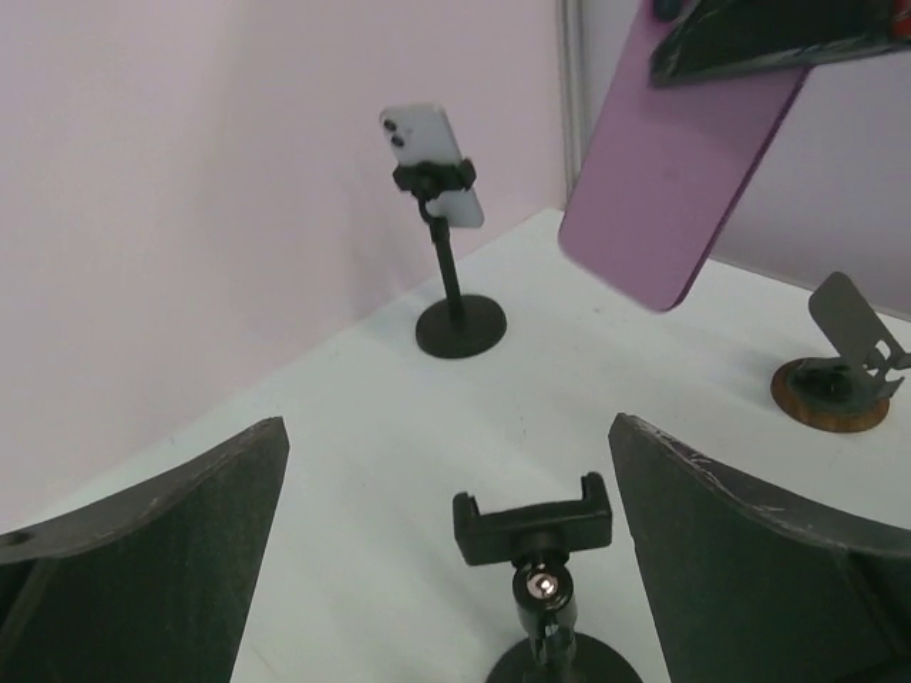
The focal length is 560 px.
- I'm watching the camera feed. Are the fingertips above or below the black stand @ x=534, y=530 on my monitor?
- The fingertips appear above the black stand @ x=534, y=530 in the frame.
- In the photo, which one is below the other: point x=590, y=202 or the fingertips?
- The fingertips appear below point x=590, y=202 in the photo.
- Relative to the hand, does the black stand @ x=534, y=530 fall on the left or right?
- The answer is right.
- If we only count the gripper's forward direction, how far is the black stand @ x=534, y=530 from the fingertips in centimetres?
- Still 1.7 centimetres.
